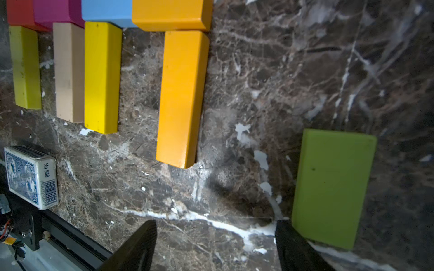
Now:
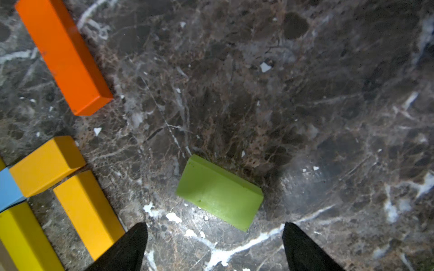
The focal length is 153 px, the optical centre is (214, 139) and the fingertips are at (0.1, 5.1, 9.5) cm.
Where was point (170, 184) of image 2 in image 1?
[289, 123]
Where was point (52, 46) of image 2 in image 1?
out of view
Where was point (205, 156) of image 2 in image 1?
[366, 123]
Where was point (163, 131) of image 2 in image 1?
[338, 53]
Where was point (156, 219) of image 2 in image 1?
[240, 146]
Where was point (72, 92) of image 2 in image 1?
out of view
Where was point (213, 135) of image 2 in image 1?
[408, 106]
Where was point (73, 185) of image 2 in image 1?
[191, 42]
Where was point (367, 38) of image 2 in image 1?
out of view
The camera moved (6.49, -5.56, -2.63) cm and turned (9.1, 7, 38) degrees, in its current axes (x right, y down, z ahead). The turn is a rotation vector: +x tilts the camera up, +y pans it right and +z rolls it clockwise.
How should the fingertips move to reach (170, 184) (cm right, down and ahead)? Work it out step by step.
Same point in image 1: (289, 123)
Lens distortion: small
Corrected for the turn = (289, 123) rotated by (-9.1, -7, -38) degrees = (251, 112)
Parallax in x = 251 - 170 = 81 px
Pixels from centre = 251 - 214 = 37 px
Depth = (focal length × move right - pixels from centre × move ahead) / parallax = (153 × 6.49 - 37 × (-2.63)) / 81 = (992.97 - (-97.31)) / 81 = 1090.28 / 81 = 13.5 cm
Right of the camera ≈ -3.9 cm
Down from the camera ≈ 3.7 cm
Offset = (right, down, depth) - fingertips = (-3.9, 3.7, 13.5) - (0.1, 5.1, 9.5) = (-4.0, -1.4, 4.0) cm
Would the fingertips close on that exact spot? no
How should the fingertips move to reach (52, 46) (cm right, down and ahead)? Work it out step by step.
Same point in image 1: out of view, so can't triangulate
Depth ≈ 11.6 cm
Right of the camera ≈ -12.4 cm
Down from the camera ≈ -6.6 cm
Offset = (right, down, depth) - fingertips = (-12.4, -6.6, 11.6) - (0.1, 5.1, 9.5) = (-12.5, -11.7, 2.1) cm
Would the fingertips close on that exact spot? no
